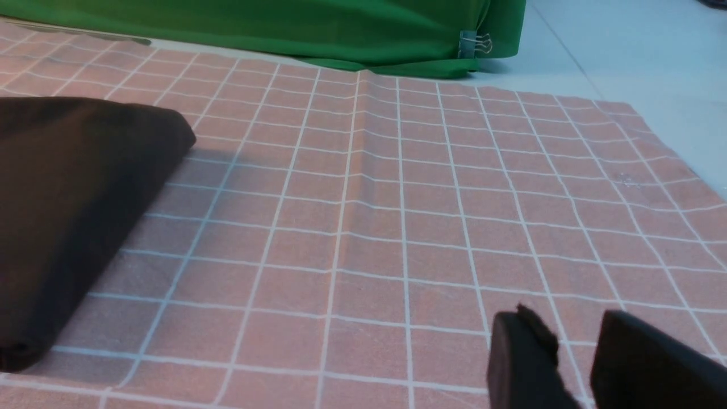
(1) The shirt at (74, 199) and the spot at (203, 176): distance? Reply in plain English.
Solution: roughly 107 mm
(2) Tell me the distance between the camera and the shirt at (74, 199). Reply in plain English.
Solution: It's about 322 mm away.
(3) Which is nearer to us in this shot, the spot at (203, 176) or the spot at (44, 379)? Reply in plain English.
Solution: The spot at (44, 379), by the look of it.
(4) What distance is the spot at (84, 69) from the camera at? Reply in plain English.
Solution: I'd estimate 547 mm.
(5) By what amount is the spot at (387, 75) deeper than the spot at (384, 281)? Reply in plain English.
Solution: My estimate is 276 mm.
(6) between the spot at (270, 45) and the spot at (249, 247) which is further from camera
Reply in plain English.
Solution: The spot at (270, 45) is the farther one.
